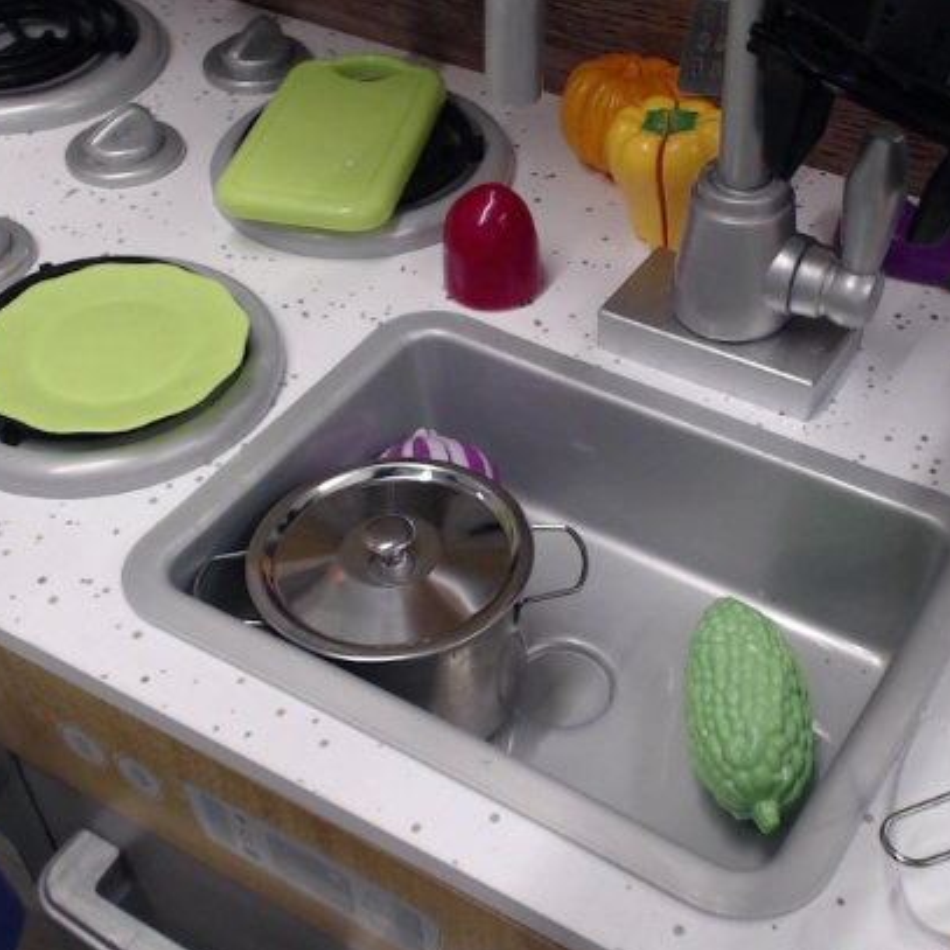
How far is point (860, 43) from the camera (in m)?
0.42
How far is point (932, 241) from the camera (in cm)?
46.6
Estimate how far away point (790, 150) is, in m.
0.48
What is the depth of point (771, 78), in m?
0.45
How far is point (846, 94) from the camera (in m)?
0.45
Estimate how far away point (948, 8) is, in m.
0.40
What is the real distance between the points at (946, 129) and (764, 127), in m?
0.06
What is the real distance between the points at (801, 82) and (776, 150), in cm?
3.4
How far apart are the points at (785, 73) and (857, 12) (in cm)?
2.8
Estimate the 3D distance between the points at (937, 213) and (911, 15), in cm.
7.1
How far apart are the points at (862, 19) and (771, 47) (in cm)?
2.9
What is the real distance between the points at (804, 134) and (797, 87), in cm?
4.1
